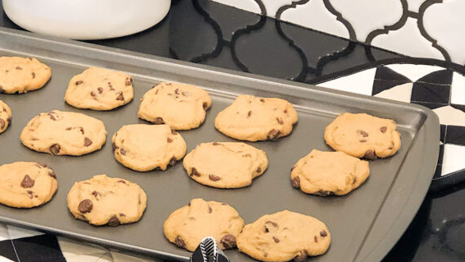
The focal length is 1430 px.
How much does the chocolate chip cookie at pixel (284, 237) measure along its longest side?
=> Approx. 7.2 cm
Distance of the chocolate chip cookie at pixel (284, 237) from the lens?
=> Approx. 108.3 cm
